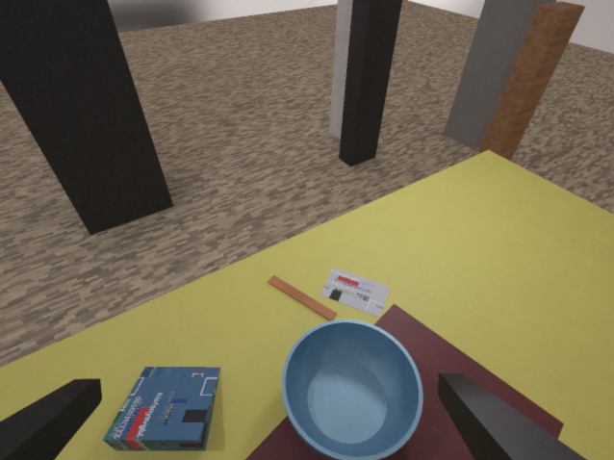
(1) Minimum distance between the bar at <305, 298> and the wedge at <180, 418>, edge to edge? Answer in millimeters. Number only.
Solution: 126
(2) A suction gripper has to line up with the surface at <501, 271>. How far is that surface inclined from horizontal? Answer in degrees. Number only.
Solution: 0
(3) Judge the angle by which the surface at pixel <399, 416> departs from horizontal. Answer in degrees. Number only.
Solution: 53
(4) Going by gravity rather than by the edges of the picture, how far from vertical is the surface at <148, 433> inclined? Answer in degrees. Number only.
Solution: 68
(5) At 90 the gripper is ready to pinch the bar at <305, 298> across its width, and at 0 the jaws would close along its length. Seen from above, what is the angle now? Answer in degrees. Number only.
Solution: 37
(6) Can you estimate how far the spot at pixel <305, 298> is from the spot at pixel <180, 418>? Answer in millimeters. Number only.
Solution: 201
